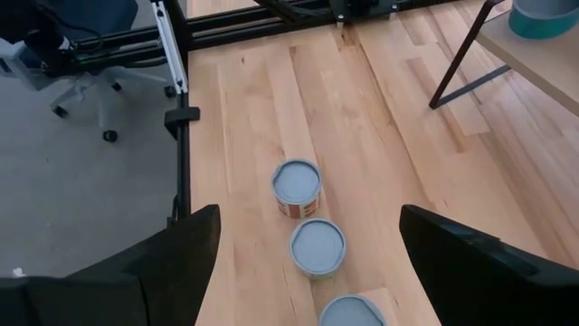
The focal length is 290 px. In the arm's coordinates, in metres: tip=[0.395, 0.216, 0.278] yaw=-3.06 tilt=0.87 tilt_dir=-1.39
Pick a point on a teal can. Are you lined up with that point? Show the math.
Teal can: pixel (541, 18)
Spot straight below the gripper: (322, 292)
Gap right in the image ≈ 0.245 m
Gap up in the image ≈ 0.249 m
Image right, in the arm's axes = (cos(yaw), sin(yaw)) = (cos(-3.06), sin(-3.06)) = (-0.997, -0.082)
Image up, in the arm's axes = (-sin(yaw), cos(yaw)) = (0.082, -0.997)
Move = gap right * image right + gap up * image up = 0.245 * (-0.997, -0.082) + 0.249 * (0.082, -0.997) = (-0.224, -0.268) m
Goal = tip + move = (0.395, 0.216) + (-0.224, -0.268) = (0.171, -0.052) m
Length of the move = sqrt((-0.224)^2 + (-0.268)^2) = 0.349 m
Lined up (within 0.02 m)? 0.349 >= 0.02, so no
